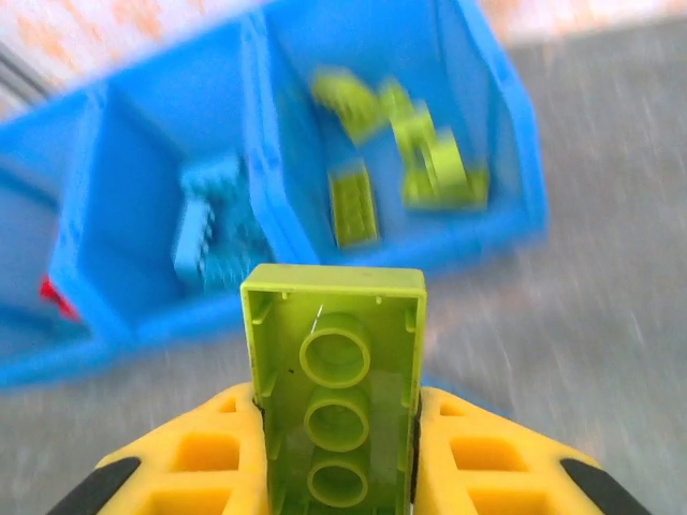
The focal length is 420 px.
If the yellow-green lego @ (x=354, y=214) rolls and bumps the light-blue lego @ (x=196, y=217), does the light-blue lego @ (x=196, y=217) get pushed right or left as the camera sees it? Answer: left
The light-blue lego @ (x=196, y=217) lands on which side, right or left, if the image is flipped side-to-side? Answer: right
